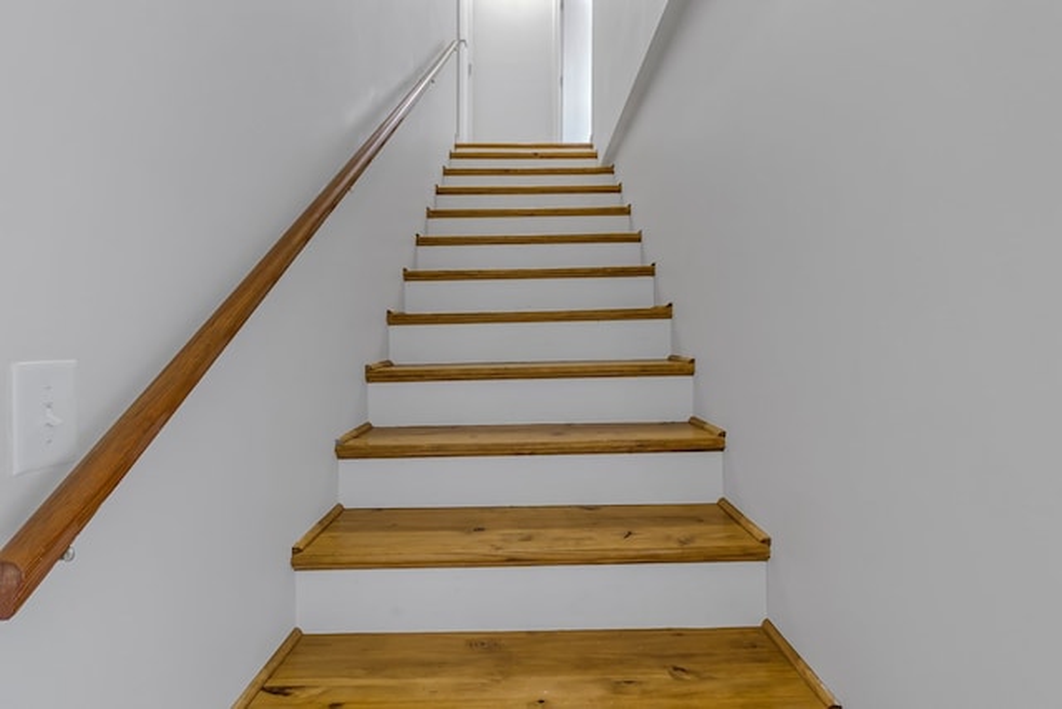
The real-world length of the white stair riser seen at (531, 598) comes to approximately 87cm.
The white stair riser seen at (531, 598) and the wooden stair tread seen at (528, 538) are 11cm apart.
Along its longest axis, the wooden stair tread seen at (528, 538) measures 93cm.
